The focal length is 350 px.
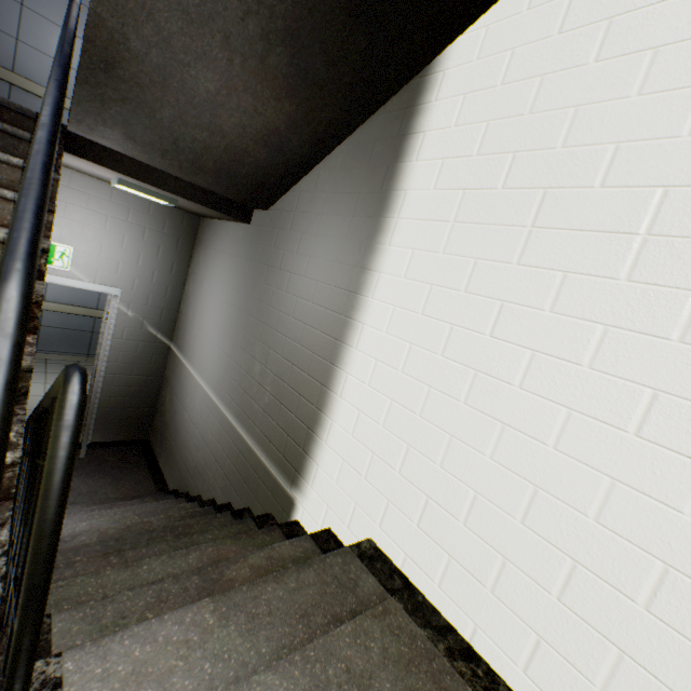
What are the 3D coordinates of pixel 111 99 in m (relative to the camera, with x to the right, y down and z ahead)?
(-1.45, -1.53, 2.15)

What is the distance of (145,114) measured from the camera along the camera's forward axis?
2.26 meters

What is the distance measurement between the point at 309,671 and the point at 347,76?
9.44 feet

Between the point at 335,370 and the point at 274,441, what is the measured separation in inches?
34.6

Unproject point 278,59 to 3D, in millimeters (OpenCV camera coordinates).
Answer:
(-385, -1627, 1969)

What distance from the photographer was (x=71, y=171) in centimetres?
377

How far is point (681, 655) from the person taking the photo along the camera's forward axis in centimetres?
103

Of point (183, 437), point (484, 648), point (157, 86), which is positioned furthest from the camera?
point (183, 437)

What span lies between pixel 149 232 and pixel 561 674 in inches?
206

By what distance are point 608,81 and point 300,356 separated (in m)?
2.18

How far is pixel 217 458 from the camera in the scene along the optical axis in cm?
345

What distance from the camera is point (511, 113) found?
163cm

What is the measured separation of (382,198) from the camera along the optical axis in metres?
2.19

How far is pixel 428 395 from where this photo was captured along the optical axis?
177 cm

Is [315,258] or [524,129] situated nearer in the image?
[524,129]

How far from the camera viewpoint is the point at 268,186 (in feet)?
9.78

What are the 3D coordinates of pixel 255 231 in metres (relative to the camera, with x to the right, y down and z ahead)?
(-0.90, -1.14, 3.45)

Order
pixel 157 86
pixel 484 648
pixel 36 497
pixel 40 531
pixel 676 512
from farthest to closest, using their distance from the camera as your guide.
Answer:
1. pixel 157 86
2. pixel 484 648
3. pixel 676 512
4. pixel 36 497
5. pixel 40 531

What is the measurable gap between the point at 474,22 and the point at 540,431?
211 centimetres

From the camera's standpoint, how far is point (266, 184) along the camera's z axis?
296 centimetres

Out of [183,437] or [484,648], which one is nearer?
[484,648]

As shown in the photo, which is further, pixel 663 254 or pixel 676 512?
pixel 663 254

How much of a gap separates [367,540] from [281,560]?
47 centimetres
